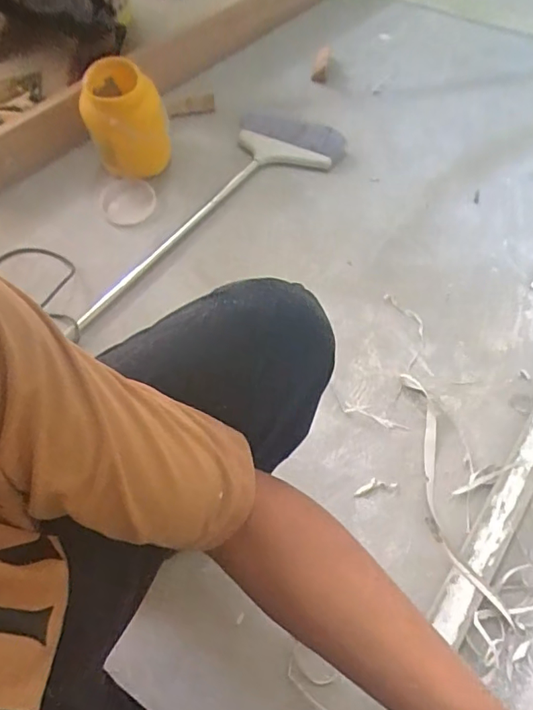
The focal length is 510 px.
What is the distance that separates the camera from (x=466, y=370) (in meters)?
0.914

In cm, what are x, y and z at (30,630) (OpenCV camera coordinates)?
(-14.3, 16.7, 30.8)

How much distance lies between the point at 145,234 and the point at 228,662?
779mm

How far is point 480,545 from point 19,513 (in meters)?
0.670

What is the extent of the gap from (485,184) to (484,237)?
104 mm

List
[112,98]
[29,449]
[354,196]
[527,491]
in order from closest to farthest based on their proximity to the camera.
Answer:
[29,449] → [527,491] → [112,98] → [354,196]

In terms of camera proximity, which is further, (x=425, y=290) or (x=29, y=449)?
(x=425, y=290)

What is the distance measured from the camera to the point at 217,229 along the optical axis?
1042 mm

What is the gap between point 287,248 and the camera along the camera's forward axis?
1.010 meters

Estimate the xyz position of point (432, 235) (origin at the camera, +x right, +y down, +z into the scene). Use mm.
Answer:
(336, -241, 1031)

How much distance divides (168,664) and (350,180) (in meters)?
0.928

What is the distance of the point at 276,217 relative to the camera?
105.5 centimetres

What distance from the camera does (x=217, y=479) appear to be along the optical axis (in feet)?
1.177

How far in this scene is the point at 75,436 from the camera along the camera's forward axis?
0.968 feet

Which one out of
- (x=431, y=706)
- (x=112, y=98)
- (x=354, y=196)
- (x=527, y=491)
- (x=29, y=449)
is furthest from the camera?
(x=354, y=196)

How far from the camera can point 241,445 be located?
0.393 metres

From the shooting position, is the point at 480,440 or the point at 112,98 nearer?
the point at 480,440

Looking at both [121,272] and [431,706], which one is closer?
[431,706]

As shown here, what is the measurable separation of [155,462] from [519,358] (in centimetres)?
79.4

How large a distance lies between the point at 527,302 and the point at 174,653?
85.0cm

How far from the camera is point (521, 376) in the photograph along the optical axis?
35.33 inches

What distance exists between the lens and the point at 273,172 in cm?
113.0

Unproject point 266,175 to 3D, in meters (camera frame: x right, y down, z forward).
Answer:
(0.001, -0.399, 1.133)
